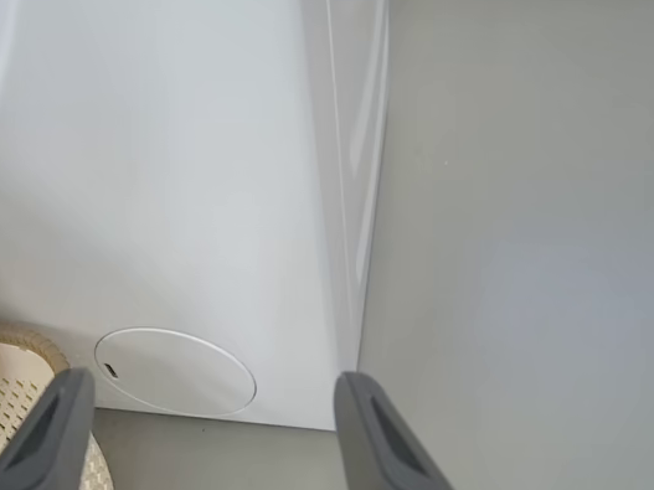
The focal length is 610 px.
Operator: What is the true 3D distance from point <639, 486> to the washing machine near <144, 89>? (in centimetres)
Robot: 36.6 centimetres or so.
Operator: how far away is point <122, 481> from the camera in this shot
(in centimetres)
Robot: Close to 41.0 centimetres.
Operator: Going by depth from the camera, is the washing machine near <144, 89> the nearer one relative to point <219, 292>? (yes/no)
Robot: yes
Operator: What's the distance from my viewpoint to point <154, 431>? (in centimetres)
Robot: Depth: 43.6 centimetres.
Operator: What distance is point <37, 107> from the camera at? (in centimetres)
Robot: Maybe 22.9 centimetres.
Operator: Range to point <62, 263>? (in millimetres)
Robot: Depth: 301 millimetres.
